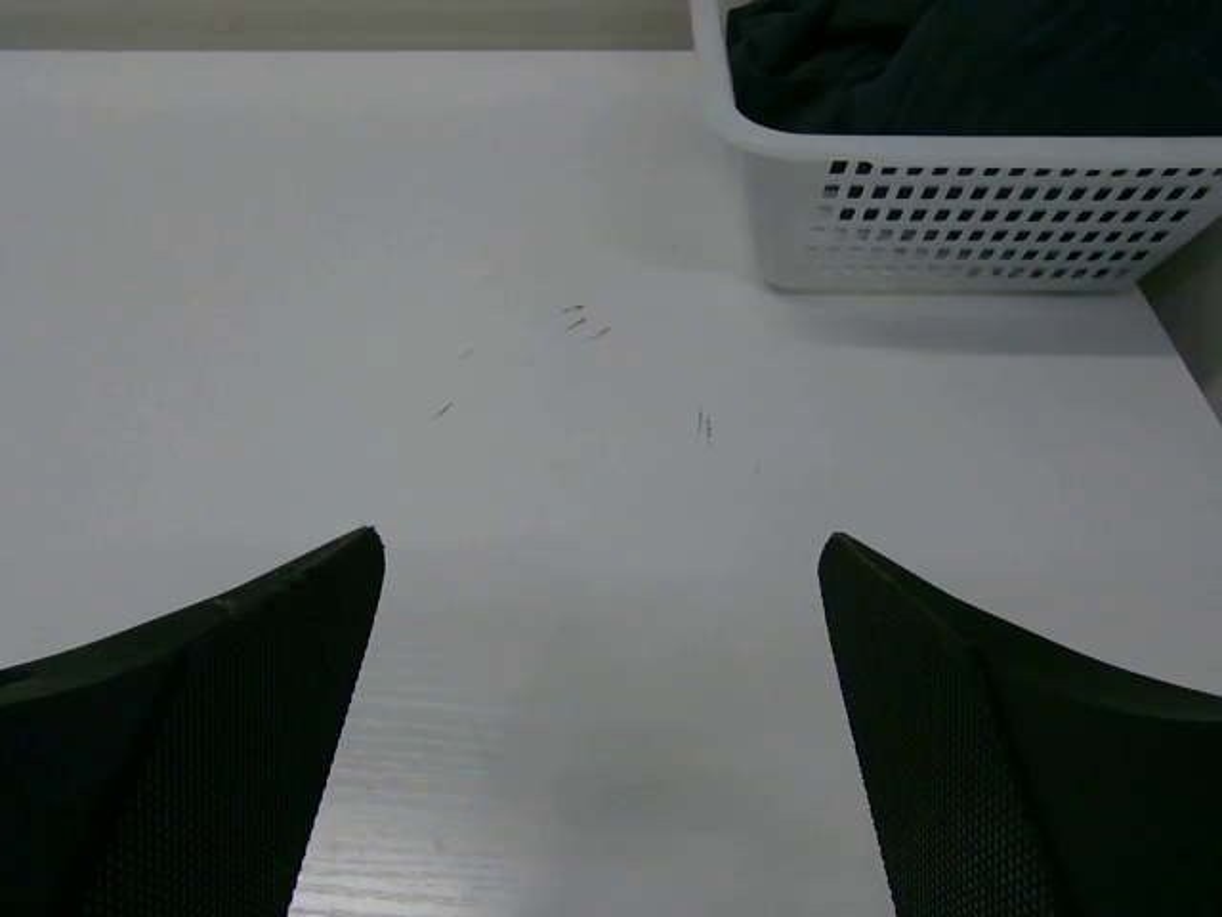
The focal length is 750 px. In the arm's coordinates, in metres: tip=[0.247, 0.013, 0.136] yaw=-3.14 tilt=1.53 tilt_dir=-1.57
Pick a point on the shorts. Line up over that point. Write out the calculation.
Shorts: pixel (917, 58)
Spot straight below the gripper: (624, 741)
Offset right in the image: about 0.136 m
Offset up in the image: about 0.280 m
Image right, in the arm's axes = (cos(yaw), sin(yaw)) = (cos(-3.14), sin(-3.14)) = (-1.000, -0.002)
Image up, in the arm's axes = (-sin(yaw), cos(yaw)) = (0.002, -1.000)
Move = offset right * image right + offset up * image up = 0.136 * (-1.000, -0.002) + 0.280 * (0.002, -1.000) = (-0.135, -0.280) m
Goal = tip + move = (0.247, 0.013) + (-0.135, -0.280) = (0.112, -0.267) m
Distance to move = sqrt((-0.135)^2 + (-0.280)^2) = 0.311 m
Lined up before the move (within 0.02 m)? 0.311 >= 0.02, so no
